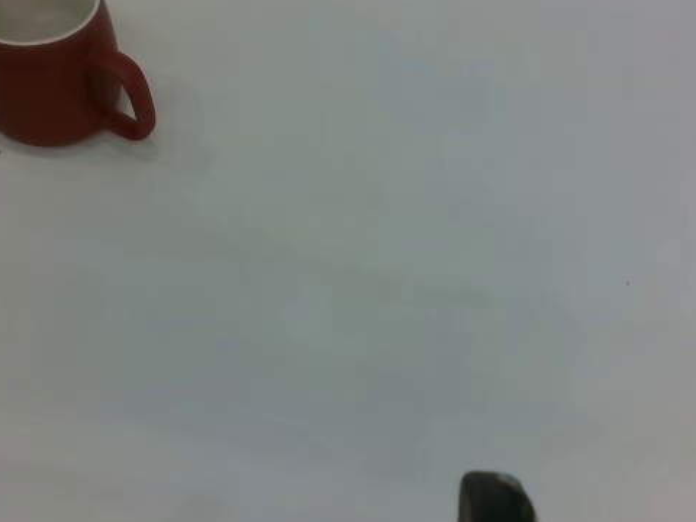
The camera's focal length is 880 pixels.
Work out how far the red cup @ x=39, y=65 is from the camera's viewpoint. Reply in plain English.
The camera sees the red cup @ x=39, y=65 at a depth of 514 mm.

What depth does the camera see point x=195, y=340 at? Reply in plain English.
The distance from the camera to point x=195, y=340 is 516 mm.

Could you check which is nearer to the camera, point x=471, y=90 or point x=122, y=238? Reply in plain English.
For point x=471, y=90 versus point x=122, y=238, closer to the camera is point x=122, y=238.

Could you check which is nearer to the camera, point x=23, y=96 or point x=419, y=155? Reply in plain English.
Point x=23, y=96 and point x=419, y=155 differ in depth, and the closer of them is point x=23, y=96.

